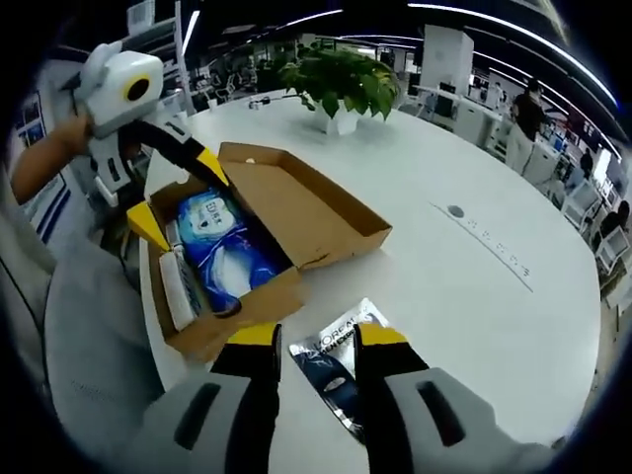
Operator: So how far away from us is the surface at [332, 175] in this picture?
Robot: Its depth is about 45.7cm.
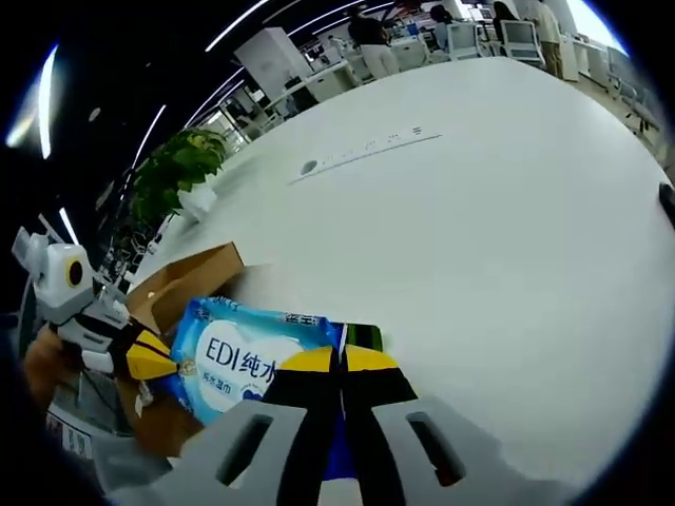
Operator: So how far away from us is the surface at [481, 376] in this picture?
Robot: Its depth is about 10.7cm.
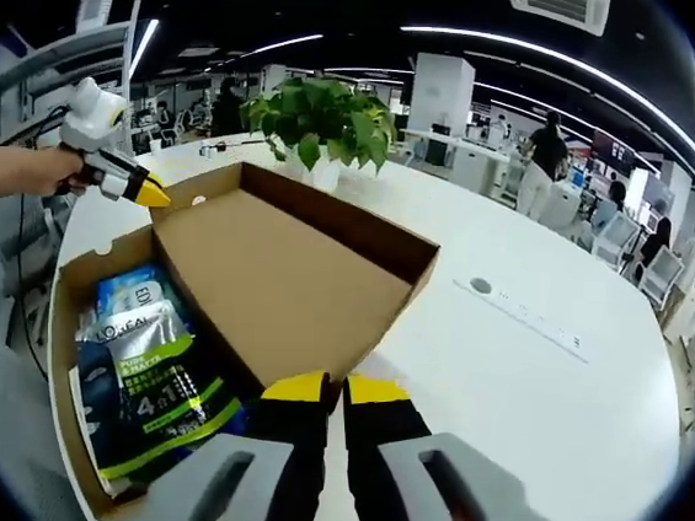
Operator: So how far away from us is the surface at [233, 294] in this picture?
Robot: Its depth is about 19.3cm.
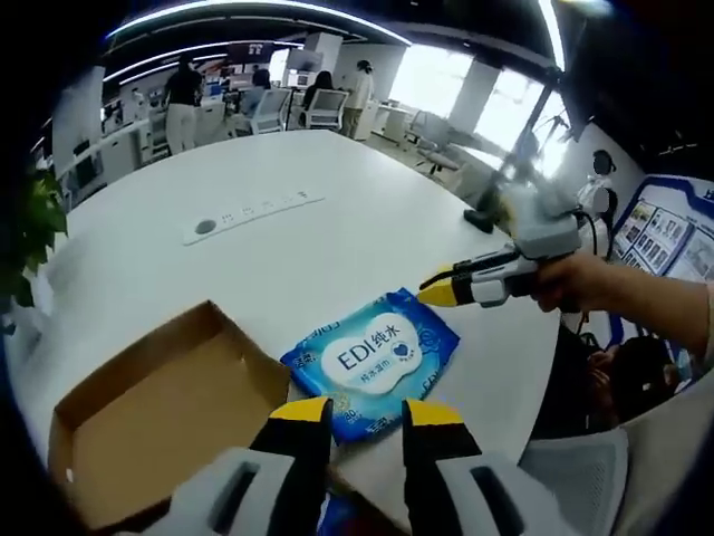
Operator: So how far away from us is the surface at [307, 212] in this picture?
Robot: Its depth is about 42.0cm.
